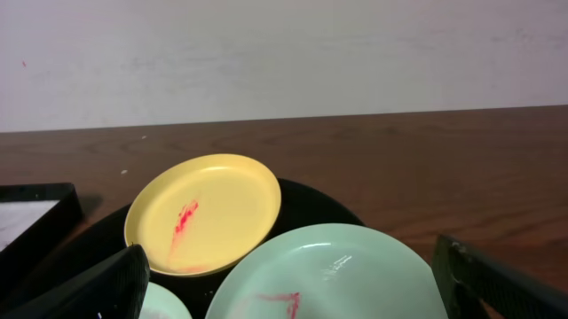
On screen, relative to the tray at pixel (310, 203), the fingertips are lower.
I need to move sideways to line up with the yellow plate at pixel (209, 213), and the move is 0.091m left.
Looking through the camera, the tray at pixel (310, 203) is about 0.351m away.
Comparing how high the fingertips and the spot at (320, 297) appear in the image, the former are higher.
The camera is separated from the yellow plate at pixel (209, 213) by 0.355m.
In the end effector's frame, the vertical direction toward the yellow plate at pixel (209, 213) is down.
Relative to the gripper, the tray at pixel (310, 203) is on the right.
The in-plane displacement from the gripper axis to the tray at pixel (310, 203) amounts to 0.033m right and 0.124m down.
